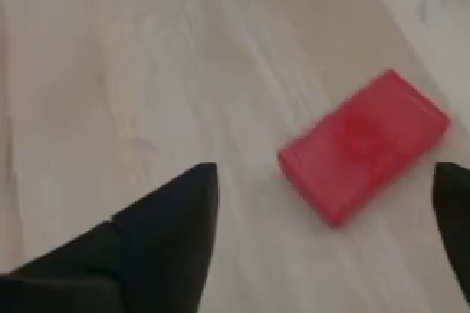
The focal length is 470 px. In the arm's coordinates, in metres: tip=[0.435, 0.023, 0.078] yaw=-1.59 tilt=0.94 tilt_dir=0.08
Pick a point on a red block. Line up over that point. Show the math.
Red block: pixel (364, 145)
Spot straight below the gripper: (335, 262)
Gap right in the picture ≈ 0.013 m
Gap up in the picture ≈ 0.039 m
Picture right, in the arm's axes = (cos(yaw), sin(yaw)) = (cos(-1.59), sin(-1.59)) = (-0.019, -1.000)
Picture up, in the arm's axes = (-sin(yaw), cos(yaw)) = (1.000, -0.019)
Move = gap right × picture right + gap up × picture up = 0.013 × (-0.019, -1.000) + 0.039 × (1.000, -0.019) = (0.039, -0.014) m
Target = tip + move = (0.435, 0.023) + (0.039, -0.014) = (0.474, 0.009) m
Length of the move = √(0.039² + (-0.014)²) = 0.041 m
Lined up already (within 0.02 m)? 0.041 ≥ 0.02, so no
